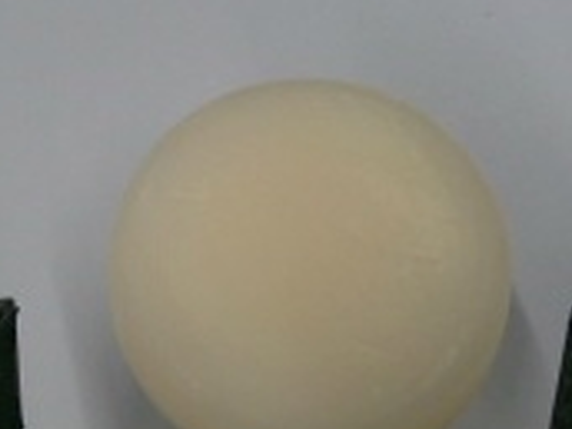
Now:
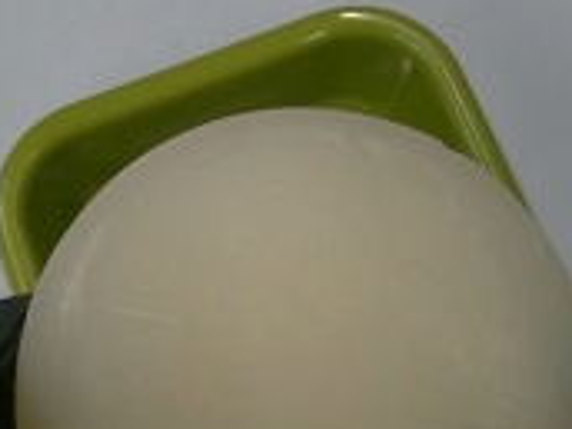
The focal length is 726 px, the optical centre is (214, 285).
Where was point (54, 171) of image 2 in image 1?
out of view
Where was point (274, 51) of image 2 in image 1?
out of view
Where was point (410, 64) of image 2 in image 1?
out of view
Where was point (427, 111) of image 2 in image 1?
out of view
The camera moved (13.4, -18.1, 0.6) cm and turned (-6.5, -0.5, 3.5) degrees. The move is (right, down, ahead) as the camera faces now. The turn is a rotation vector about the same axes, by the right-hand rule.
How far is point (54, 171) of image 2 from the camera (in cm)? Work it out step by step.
Match in image 1: out of view, so can't triangulate
Depth by eye: about 13.8 cm
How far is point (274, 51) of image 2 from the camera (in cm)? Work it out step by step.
Match in image 1: out of view, so can't triangulate
Depth by eye: about 13.6 cm
